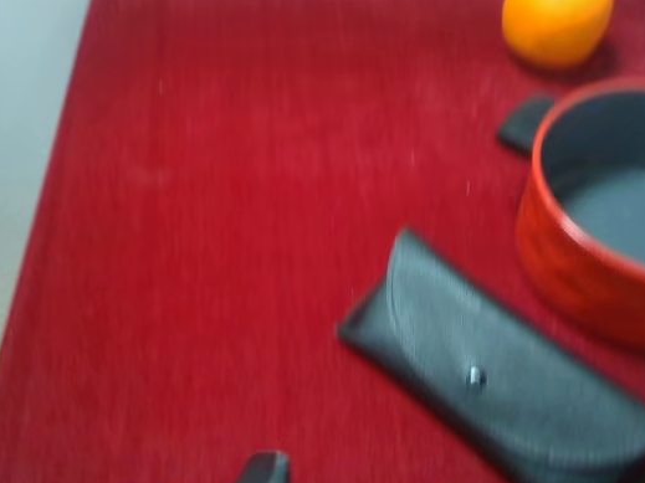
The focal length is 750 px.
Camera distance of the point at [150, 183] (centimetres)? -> 47.8
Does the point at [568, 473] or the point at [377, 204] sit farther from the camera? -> point at [377, 204]
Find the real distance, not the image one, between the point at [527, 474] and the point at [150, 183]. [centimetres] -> 28.2
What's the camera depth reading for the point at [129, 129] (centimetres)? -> 50.9
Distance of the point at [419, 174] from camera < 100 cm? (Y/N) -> Y.
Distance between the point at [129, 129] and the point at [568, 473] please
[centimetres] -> 34.4
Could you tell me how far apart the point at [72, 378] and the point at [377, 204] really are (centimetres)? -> 20.4
